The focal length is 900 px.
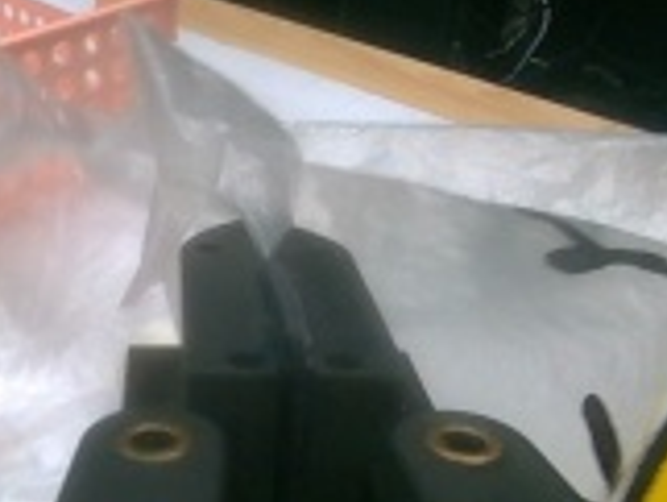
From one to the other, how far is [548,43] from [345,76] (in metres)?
1.54

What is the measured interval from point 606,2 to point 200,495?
2.05 meters

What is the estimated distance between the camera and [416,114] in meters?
0.51

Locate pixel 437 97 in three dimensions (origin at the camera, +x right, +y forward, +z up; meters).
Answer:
(0.056, 0.530, 0.087)

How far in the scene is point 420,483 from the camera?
0.07 meters

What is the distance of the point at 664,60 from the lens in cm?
187.0

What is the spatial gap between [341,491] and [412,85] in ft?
1.57

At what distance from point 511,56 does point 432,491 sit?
77.11 inches

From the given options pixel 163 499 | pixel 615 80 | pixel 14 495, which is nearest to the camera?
pixel 163 499

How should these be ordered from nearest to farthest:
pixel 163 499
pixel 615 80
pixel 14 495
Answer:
pixel 163 499, pixel 14 495, pixel 615 80

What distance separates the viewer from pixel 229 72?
53.0cm

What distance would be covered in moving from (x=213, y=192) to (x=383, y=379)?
0.07m

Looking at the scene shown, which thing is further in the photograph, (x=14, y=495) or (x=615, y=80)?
(x=615, y=80)

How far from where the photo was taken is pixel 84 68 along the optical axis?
367mm

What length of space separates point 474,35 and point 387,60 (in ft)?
4.53

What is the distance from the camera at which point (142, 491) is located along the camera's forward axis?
0.210 feet

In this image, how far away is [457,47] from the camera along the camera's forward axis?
181.7cm

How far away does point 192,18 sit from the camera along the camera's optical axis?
0.61 m

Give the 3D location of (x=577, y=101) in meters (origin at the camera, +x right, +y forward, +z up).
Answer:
(0.503, 2.021, 0.314)

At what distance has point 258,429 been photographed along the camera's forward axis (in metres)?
0.08

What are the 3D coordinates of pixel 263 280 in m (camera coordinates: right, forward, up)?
(-0.008, 0.101, -0.003)
